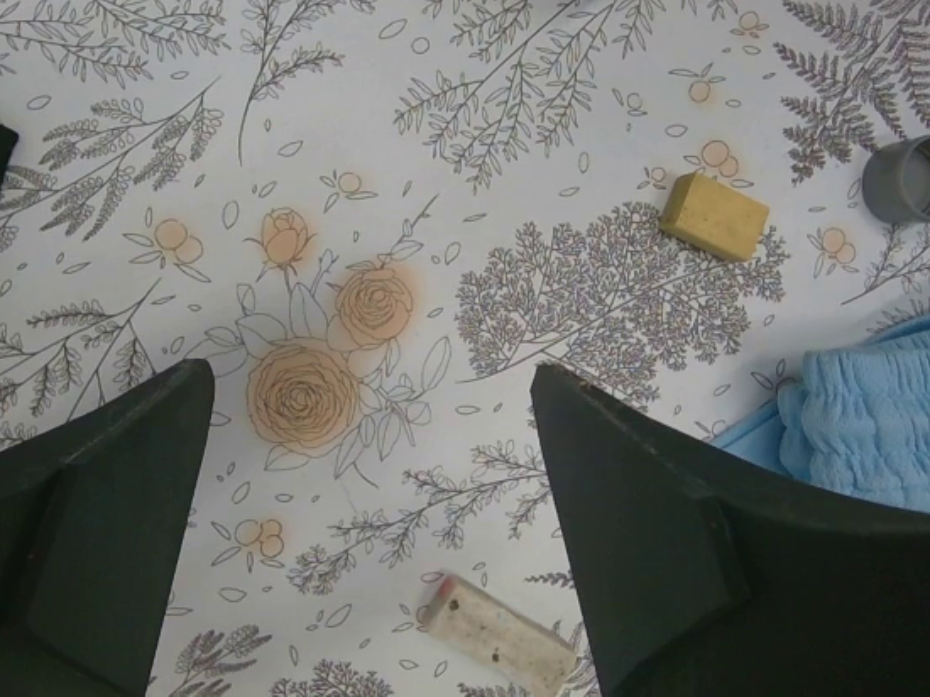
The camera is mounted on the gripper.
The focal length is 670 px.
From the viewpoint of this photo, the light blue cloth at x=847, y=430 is 8.5 in away.
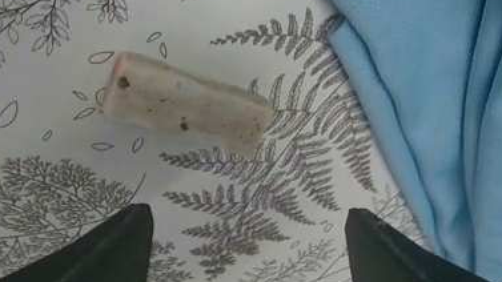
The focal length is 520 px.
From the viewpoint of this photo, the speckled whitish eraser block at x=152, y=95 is 6.5 in away.
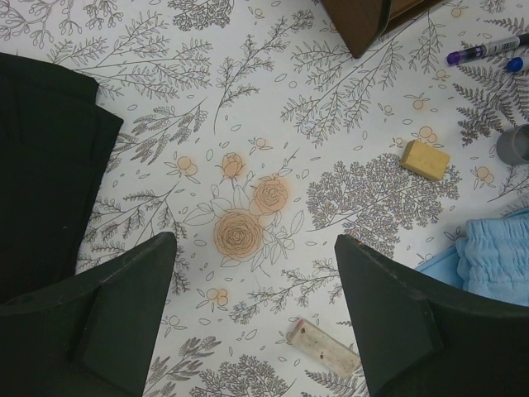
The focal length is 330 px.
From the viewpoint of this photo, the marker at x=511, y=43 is 10.6 in away.
